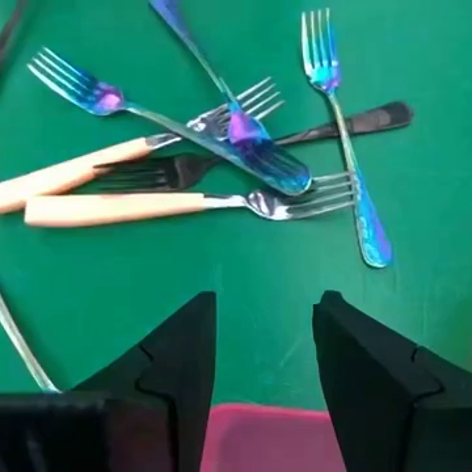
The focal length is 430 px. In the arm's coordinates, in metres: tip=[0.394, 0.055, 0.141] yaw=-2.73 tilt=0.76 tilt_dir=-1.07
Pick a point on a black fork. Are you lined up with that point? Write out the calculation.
Black fork: pixel (350, 125)
Going straight down, the gripper lands at: (264, 368)
Gap right in the picture ≈ 0.061 m
Gap up in the picture ≈ 0.153 m
Picture right, in the arm's axes = (cos(yaw), sin(yaw)) = (cos(-2.73), sin(-2.73)) = (-0.916, -0.400)
Picture up, in the arm's axes = (-sin(yaw), cos(yaw)) = (0.400, -0.916)
Move = gap right × picture right + gap up × picture up = 0.061 × (-0.916, -0.400) + 0.153 × (0.400, -0.916) = (0.005, -0.165) m
New position = tip + move = (0.394, 0.055) + (0.005, -0.165) = (0.399, -0.110) m
Distance to move = √(0.005² + (-0.165)²) = 0.165 m
Lined up (within 0.02 m)? 0.165 ≥ 0.02, so no
